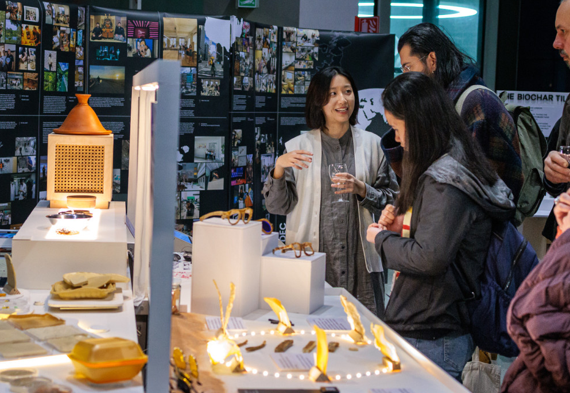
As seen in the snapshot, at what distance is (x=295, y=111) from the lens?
6.01 meters

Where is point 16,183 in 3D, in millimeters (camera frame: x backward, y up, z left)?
(-4574, 88, 1801)

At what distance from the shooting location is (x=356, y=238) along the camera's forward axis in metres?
3.37

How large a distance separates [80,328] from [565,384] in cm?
136

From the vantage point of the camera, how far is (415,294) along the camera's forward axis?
2.31 metres

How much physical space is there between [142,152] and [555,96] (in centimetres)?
488

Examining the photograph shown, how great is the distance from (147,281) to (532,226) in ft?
11.5

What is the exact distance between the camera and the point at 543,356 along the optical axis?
1.57 m

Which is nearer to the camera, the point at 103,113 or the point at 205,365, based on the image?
the point at 205,365

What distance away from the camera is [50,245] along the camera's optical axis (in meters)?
2.54

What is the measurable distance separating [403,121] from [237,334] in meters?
0.91

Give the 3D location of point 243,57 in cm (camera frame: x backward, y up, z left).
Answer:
(-543, 111, 33)

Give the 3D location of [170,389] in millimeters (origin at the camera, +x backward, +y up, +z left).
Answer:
(-1651, -464, 276)

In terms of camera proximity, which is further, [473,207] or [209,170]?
[209,170]

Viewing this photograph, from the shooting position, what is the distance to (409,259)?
2.23 m

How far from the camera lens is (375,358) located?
1.90 m

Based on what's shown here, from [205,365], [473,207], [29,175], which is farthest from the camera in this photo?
[29,175]

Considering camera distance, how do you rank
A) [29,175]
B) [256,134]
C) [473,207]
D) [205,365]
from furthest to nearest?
1. [256,134]
2. [29,175]
3. [473,207]
4. [205,365]

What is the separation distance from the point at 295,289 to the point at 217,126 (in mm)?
3162

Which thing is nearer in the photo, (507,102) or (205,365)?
(205,365)

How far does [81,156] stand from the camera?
3.33 meters

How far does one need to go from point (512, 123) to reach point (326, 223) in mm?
1006

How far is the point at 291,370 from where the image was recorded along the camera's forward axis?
69.6 inches
